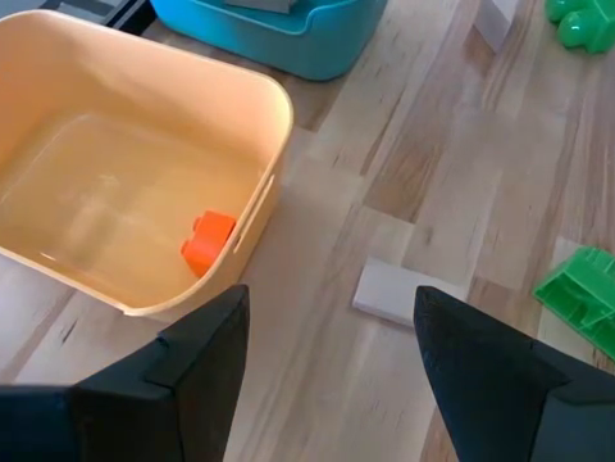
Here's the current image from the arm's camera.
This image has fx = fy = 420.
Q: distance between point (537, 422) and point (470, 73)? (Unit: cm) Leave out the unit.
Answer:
33.4
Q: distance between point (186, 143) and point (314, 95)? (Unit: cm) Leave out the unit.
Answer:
10.7
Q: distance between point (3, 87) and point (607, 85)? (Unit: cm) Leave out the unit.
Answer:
44.3
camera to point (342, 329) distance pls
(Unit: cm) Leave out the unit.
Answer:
24.4
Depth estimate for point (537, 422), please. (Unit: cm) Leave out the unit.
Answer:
6.1
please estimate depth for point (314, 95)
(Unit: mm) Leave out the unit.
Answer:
328
